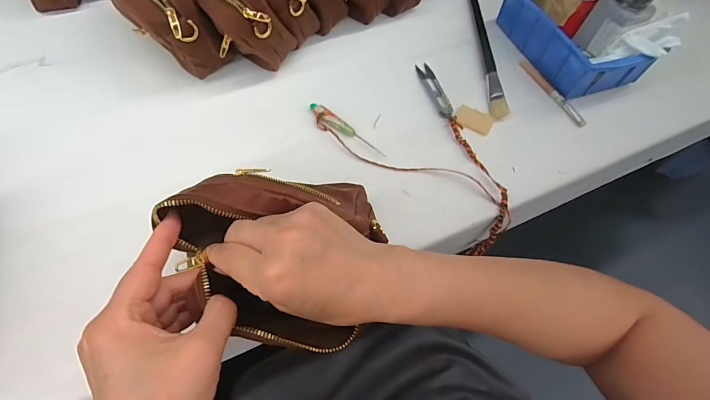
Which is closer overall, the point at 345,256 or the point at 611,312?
the point at 345,256

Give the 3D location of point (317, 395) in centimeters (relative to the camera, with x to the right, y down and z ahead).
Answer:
(-5.0, 25.9, 47.9)

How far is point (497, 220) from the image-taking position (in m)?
0.40

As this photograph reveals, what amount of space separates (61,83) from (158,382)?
462 mm

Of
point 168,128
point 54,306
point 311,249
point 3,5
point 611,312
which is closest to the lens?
point 311,249

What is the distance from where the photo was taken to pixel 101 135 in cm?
43.4

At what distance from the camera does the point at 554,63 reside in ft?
1.62

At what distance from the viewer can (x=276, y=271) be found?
7.90 inches

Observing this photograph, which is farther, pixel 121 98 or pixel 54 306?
pixel 121 98

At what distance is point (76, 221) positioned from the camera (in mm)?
385

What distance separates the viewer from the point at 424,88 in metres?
0.49

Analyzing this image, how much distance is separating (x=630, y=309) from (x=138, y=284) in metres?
0.34

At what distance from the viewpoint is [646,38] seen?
46.5 cm

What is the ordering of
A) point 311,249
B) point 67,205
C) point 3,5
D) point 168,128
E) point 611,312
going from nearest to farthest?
point 311,249 → point 611,312 → point 67,205 → point 168,128 → point 3,5

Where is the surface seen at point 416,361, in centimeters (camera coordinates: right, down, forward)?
(8.1, 21.3, 47.5)

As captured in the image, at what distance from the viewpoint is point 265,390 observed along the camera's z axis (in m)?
0.47

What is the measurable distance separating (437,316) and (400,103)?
0.31 meters

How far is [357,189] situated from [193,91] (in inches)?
11.32

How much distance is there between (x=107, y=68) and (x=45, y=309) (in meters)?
0.31

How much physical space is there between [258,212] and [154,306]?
0.09 meters

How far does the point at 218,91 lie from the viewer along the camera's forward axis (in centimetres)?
48.1

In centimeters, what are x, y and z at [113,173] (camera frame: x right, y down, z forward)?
(-28.0, -3.1, 41.8)

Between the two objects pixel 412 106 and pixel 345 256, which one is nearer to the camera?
pixel 345 256
